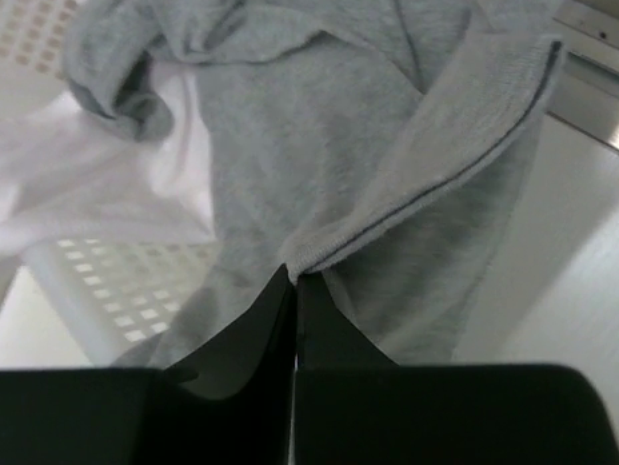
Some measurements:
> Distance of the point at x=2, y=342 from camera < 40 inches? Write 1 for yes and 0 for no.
1
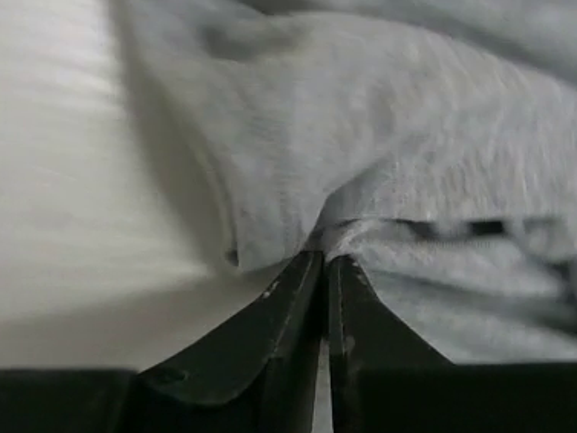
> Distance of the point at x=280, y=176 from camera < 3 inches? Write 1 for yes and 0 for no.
0
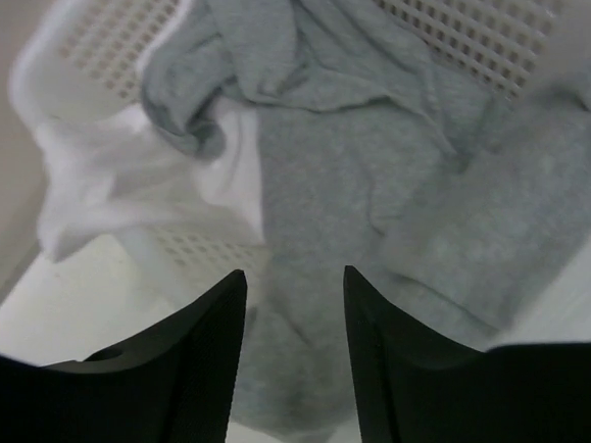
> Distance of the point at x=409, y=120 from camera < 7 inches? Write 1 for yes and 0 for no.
0
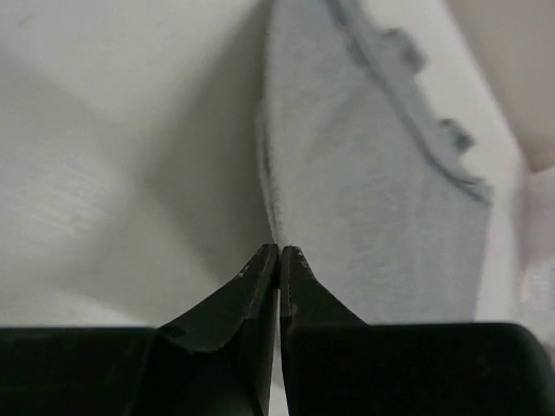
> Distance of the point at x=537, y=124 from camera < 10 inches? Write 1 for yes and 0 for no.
0
